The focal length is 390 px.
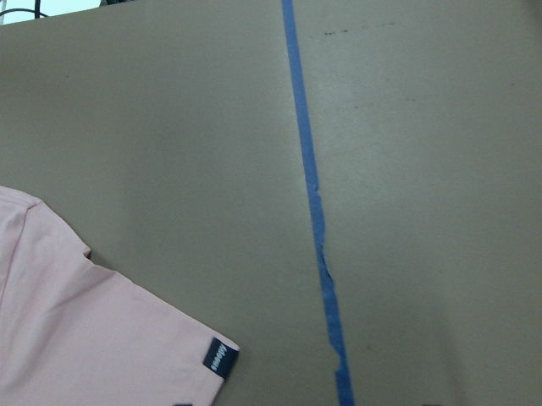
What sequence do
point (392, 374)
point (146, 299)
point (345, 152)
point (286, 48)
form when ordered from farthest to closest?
point (286, 48), point (345, 152), point (146, 299), point (392, 374)

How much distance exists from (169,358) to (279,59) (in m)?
0.261

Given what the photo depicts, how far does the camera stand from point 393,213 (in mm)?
294

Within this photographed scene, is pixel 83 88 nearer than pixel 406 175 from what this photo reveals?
No

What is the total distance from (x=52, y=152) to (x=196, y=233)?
0.155 meters

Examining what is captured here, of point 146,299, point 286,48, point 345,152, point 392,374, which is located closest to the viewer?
point 392,374

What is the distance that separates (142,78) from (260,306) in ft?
0.760

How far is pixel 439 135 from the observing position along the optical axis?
31.1cm

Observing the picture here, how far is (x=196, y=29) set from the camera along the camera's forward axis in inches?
14.59

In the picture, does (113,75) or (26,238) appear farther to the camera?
(113,75)

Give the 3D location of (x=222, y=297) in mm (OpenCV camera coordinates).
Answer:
(-37, 70, 288)

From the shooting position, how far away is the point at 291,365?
268 millimetres

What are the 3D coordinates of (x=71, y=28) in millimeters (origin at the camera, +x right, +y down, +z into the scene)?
(-199, -172, 387)

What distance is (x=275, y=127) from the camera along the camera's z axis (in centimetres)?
32.8

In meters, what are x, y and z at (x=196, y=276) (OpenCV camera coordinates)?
(-0.057, 0.056, 0.295)

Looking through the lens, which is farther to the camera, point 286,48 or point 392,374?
point 286,48

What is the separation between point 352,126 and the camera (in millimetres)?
321

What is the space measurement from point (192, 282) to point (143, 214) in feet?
0.232

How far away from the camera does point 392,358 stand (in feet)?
0.862

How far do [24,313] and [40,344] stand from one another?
2.8 centimetres

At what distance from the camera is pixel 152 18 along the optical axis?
0.381m

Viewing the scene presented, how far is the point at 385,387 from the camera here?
0.845 feet

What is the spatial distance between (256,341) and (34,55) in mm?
344
